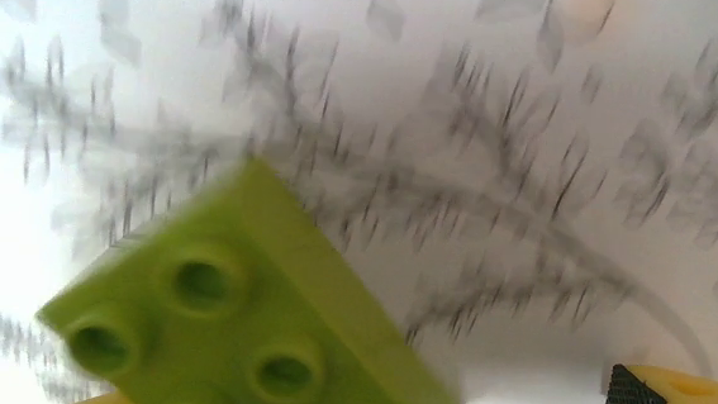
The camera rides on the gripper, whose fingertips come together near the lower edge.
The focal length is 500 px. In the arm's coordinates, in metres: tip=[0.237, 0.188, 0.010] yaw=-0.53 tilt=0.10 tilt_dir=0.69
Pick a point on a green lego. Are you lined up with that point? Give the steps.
Green lego: at (266, 370)
Going straight down, the gripper lands at: (413, 392)
Error right in the image ≈ -0.019 m
Error up in the image ≈ 0.023 m
Image right, in the arm's axes = (cos(yaw), sin(yaw)) = (cos(-0.53), sin(-0.53)) = (0.863, -0.506)
Image up, in the arm's axes = (-sin(yaw), cos(yaw)) = (0.506, 0.863)
Move = error right * image right + error up * image up = -0.019 * (0.863, -0.506) + 0.023 * (0.506, 0.863) = (-0.005, 0.029) m
New position = tip + move = (0.237, 0.188) + (-0.005, 0.029) = (0.232, 0.217) m
Length of the move = sqrt((-0.005)^2 + 0.029^2) = 0.029 m
Lined up (within 0.02 m)? 0.029 >= 0.02, so no
